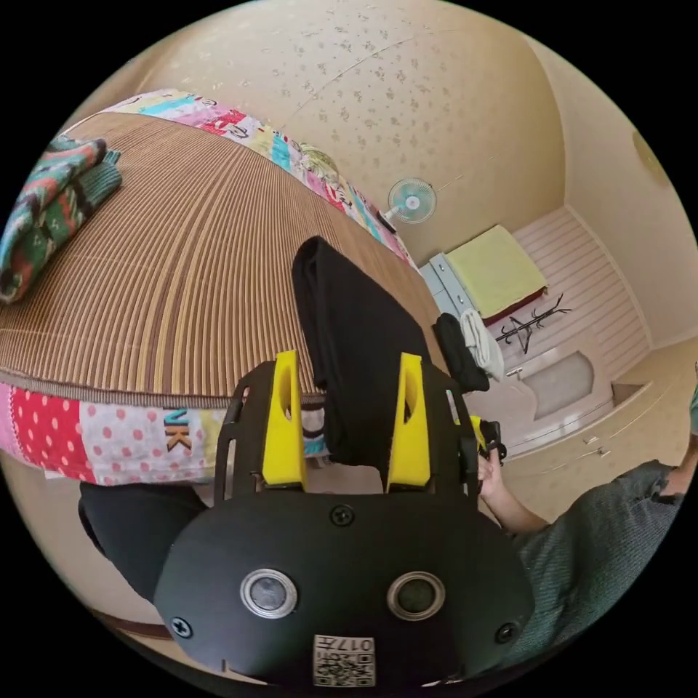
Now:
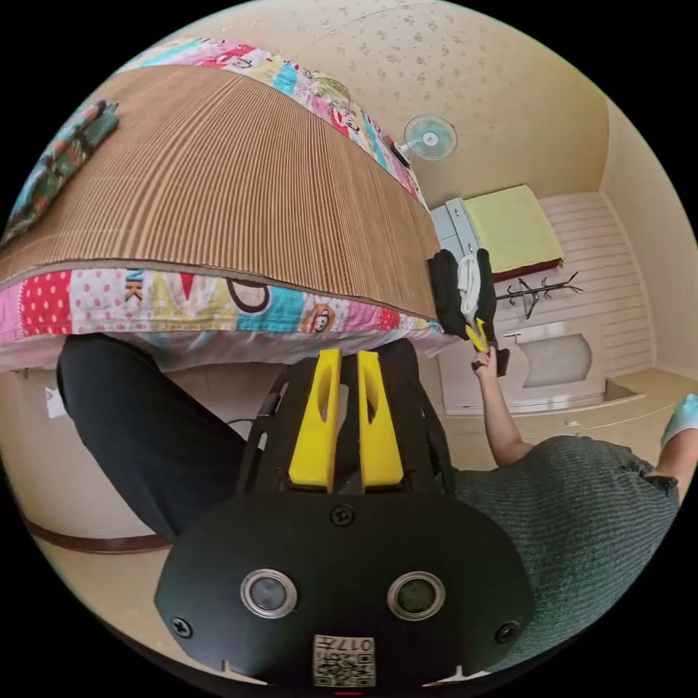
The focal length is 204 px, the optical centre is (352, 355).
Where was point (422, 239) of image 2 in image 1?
[424, 305]
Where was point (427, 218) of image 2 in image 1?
[422, 282]
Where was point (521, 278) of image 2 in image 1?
[512, 316]
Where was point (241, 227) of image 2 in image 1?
[284, 335]
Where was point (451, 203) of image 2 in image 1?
[435, 259]
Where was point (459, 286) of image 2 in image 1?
[467, 343]
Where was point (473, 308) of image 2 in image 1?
[485, 366]
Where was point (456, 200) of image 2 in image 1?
[439, 255]
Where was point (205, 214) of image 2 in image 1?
[243, 321]
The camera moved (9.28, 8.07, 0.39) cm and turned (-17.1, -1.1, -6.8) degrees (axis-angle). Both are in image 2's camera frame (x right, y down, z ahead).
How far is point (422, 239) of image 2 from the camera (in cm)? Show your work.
Match in image 1: (424, 305)
Lens distortion: too large to triangulate
Depth ~ 92.5 cm
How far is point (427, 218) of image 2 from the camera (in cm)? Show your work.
Match in image 1: (422, 282)
Lens distortion: too large to triangulate
Depth ~ 108.2 cm
